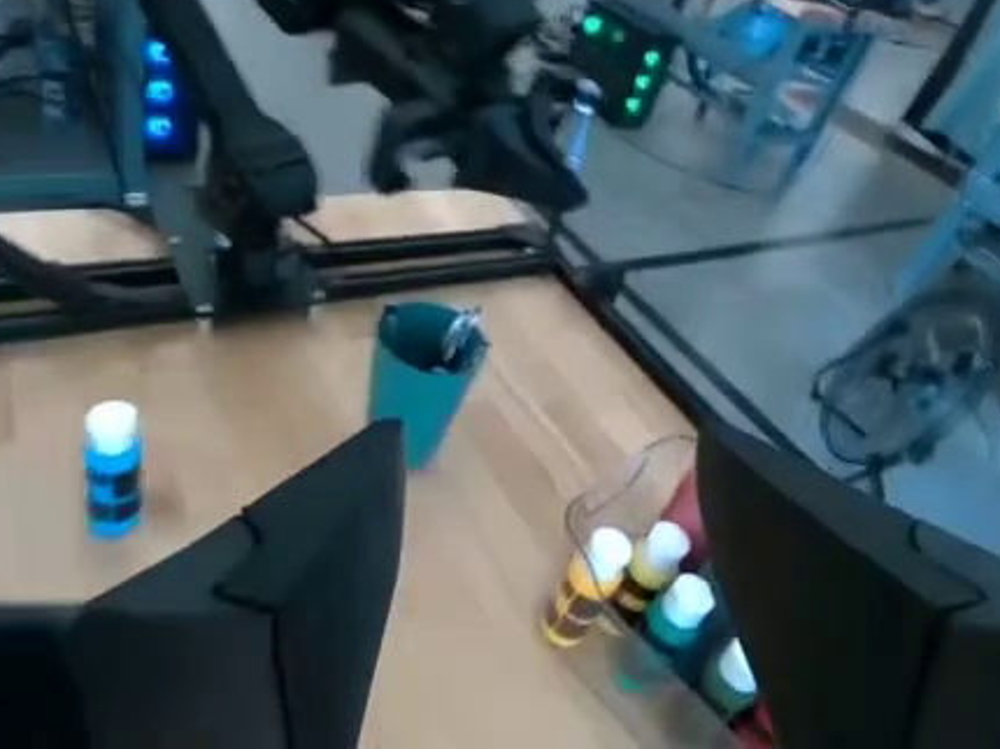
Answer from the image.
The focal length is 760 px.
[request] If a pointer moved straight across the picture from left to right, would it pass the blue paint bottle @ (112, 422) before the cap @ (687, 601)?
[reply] yes
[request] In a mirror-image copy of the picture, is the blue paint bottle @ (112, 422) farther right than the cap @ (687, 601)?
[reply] yes
